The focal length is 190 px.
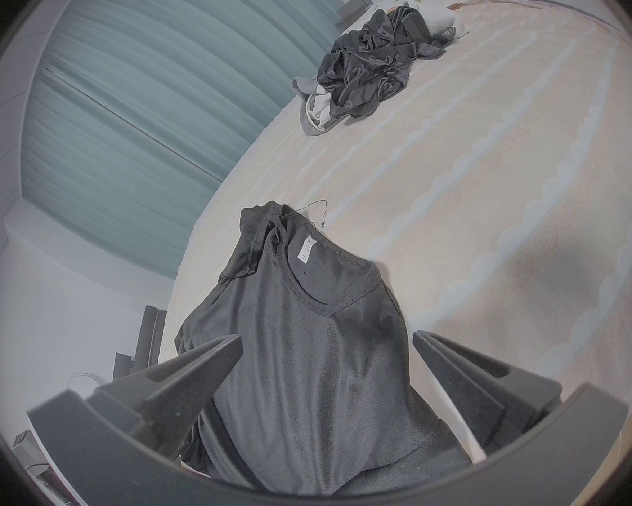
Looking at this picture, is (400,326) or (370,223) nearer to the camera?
(400,326)

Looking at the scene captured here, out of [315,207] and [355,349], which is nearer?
[355,349]

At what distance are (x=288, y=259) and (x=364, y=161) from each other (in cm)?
16.3

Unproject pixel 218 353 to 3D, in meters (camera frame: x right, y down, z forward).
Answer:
(-0.044, 0.045, 0.073)

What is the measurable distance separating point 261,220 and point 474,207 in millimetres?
269

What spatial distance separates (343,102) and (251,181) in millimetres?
411

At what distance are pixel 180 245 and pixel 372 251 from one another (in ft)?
7.622

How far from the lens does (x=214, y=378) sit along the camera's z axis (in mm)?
67

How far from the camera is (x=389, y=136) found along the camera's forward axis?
0.211 meters

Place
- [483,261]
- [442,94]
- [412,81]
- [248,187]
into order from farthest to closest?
1. [248,187]
2. [412,81]
3. [442,94]
4. [483,261]

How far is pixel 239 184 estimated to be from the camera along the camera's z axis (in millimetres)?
693

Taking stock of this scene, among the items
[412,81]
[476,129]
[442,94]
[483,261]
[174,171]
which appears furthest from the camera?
[174,171]

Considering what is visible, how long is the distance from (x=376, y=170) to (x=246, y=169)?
710 mm

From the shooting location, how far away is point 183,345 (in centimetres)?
43.0

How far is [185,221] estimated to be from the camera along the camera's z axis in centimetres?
166.8

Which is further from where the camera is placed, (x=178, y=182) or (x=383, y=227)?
(x=178, y=182)

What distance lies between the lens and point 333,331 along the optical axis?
15.4cm

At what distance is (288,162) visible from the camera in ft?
1.345

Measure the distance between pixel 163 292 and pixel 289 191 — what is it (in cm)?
265.2

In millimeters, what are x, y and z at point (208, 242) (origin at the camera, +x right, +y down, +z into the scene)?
(-418, -36, 666)

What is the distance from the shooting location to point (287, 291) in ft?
0.721

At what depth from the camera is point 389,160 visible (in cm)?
19.5

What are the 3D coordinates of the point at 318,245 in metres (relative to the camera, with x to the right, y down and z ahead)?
(0.002, -0.008, 0.215)
